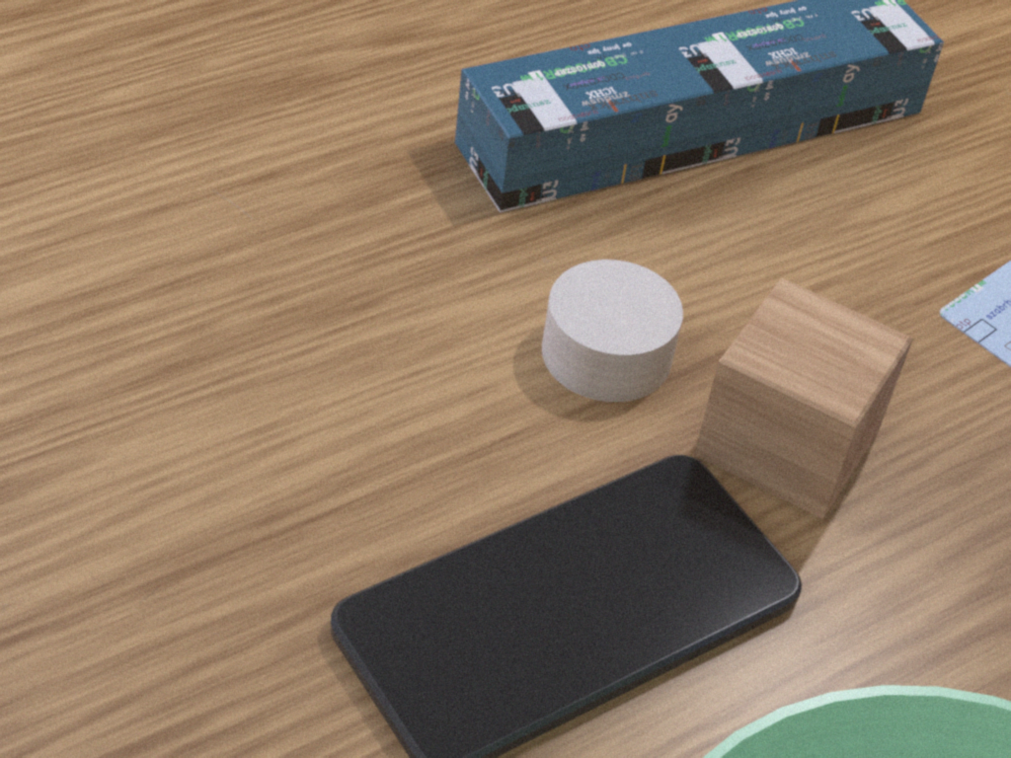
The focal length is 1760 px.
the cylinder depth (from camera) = 621 mm
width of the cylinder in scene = 47 mm
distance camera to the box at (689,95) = 694 mm
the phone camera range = 557 mm
